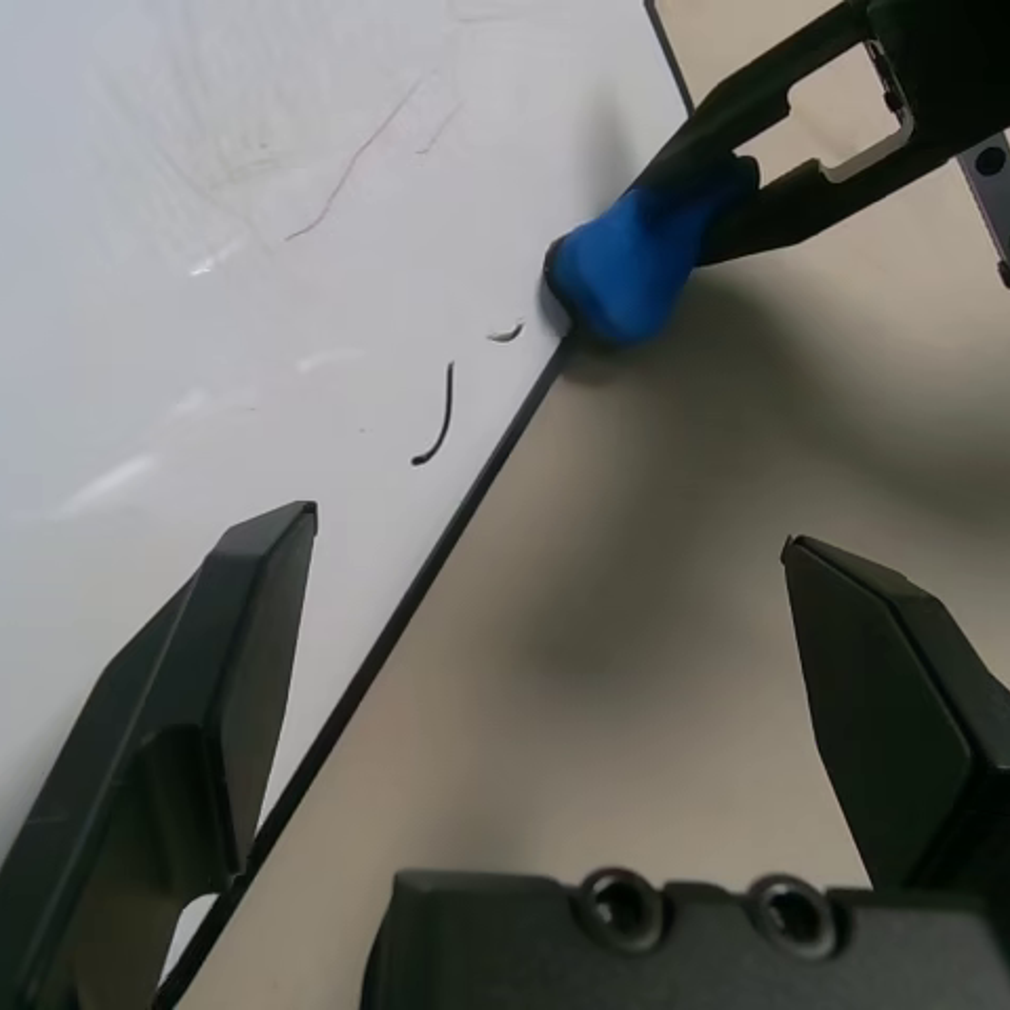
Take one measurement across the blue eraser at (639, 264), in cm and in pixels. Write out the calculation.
Physical size ≈ 6.7 cm
Edge pixels: (571, 312), (756, 183)
Apparent size = √((756 - 571)² + (312 - 183)²) = 226 px
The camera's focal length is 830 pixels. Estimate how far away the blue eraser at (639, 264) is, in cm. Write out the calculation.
Distance from the camera = focal length · physical size / apparent size = 830 · 6.7 / 226 = 24.6 cm
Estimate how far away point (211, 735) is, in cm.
7.8
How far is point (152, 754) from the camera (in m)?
0.076
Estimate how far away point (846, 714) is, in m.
0.104
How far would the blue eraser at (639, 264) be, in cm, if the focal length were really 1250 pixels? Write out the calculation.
Distance from the camera = focal length · physical size / apparent size = 1250 · 6.7 / 226 = 37.1 cm
